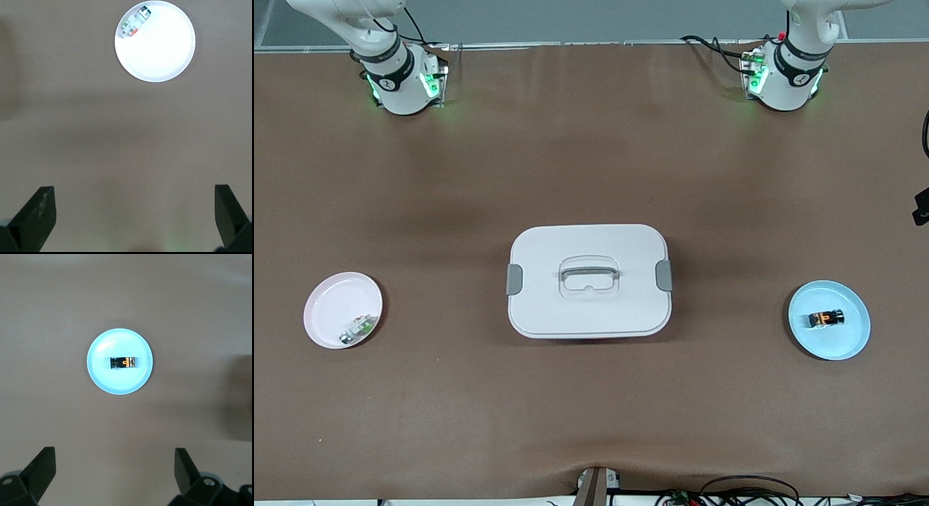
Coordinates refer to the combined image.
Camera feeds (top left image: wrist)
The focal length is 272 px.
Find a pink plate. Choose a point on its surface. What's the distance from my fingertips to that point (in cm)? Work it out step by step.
Where the fingertips would meet: at (134, 190), depth ≈ 16.4 cm
Pink plate: at (165, 59), depth ≈ 64.0 cm
Forward = object depth - fingertip depth = 64.0 - 16.4 = 47.6 cm
Right of the fingertips ≈ 4.1 cm
Down from the fingertips ≈ -13.6 cm
Straight-line distance = √(forward² + right² + down²) = √(47.6² + 4.1² + (-13.6)²) = 49.7 cm
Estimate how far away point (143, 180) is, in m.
0.690
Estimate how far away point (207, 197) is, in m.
0.694
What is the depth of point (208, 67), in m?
0.644
